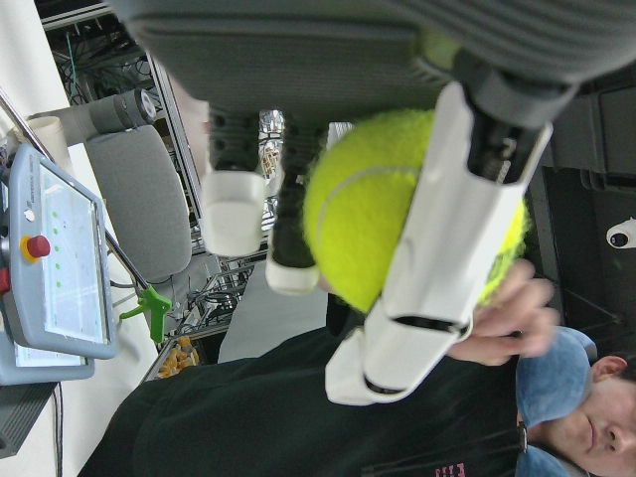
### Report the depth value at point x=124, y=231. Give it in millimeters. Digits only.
1375

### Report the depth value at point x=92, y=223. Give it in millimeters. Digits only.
852

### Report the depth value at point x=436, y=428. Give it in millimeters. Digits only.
714

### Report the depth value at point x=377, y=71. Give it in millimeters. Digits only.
88

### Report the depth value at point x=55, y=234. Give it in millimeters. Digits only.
706

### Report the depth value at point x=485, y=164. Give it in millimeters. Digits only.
78

